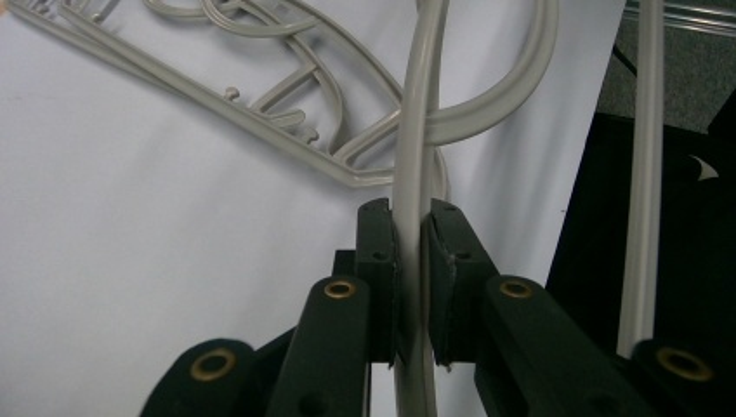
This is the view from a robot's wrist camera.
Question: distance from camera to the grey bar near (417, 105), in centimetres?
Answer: Approx. 10.5 centimetres

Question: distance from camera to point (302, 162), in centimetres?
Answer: Approx. 23.2 centimetres

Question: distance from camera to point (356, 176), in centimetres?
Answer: Approx. 20.6 centimetres

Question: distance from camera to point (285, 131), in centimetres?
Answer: Approx. 23.6 centimetres

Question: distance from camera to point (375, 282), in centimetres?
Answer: Approx. 7.9 centimetres

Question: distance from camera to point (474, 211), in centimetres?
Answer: Approx. 20.4 centimetres

